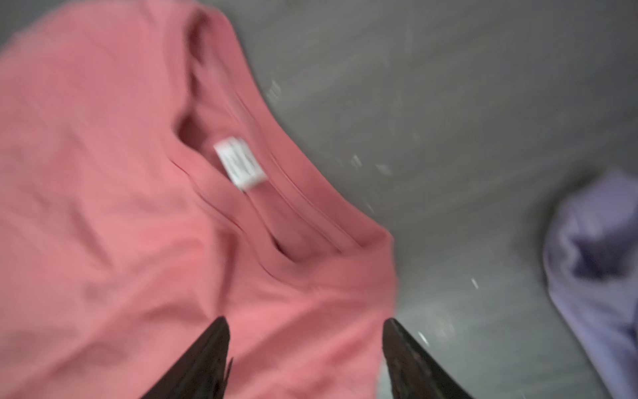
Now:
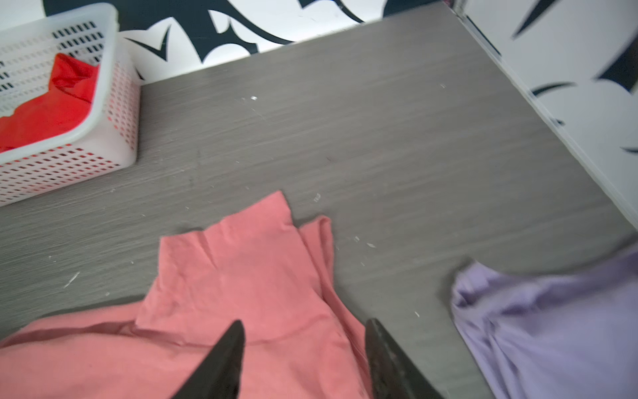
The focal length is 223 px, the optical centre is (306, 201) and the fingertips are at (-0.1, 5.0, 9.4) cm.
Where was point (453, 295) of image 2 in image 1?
[562, 249]
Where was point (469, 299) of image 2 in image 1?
[596, 258]
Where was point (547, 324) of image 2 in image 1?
out of view
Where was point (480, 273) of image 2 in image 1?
[623, 196]
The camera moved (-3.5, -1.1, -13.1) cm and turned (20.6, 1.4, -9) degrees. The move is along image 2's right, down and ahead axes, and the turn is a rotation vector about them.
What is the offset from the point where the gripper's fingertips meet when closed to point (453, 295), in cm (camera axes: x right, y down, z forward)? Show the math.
In image 1: (562, 249)
Lens distortion: small
With the camera's turn undone = (562, 249) rotated by (-20.6, -1.4, 9) degrees = (580, 391)
Disparity in x = 580 - 453 = 127 px
Pixels from centre = 580 - 306 = 274 px
Depth = (focal length * move right - pixels from centre * move ahead) / disparity = (223 * (-3.5) - 274 * (-13.1)) / 127 = (-780.5 - (-3589.4)) / 127 = 2808.9 / 127 = 22.1 cm
Right of the camera ~ 14.6 cm
Down from the camera ~ 8.7 cm
From the fingertips = (right, down, depth) - fingertips = (14.6, 8.7, 22.1) - (-0.1, 5.0, 9.4) = (14.7, 3.7, 12.7) cm
Would the fingertips close on that exact spot? no
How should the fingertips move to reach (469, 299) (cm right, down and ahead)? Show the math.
In image 1: (596, 258)
Lens distortion: small
With the camera's turn undone = (596, 258) rotated by (-20.6, -1.4, 9) degrees = (623, 410)
Disparity in x = 623 - 469 = 154 px
Pixels from centre = 623 - 306 = 317 px
Depth = (focal length * move right - pixels from centre * move ahead) / disparity = (223 * (-3.5) - 317 * (-13.1)) / 154 = (-780.5 - (-4152.7)) / 154 = 3372.2 / 154 = 21.9 cm
Right of the camera ~ 16.1 cm
Down from the camera ~ 9.0 cm
From the fingertips = (right, down, depth) - fingertips = (16.1, 9.0, 21.9) - (-0.1, 5.0, 9.4) = (16.2, 4.0, 12.5) cm
Would the fingertips close on that exact spot? no
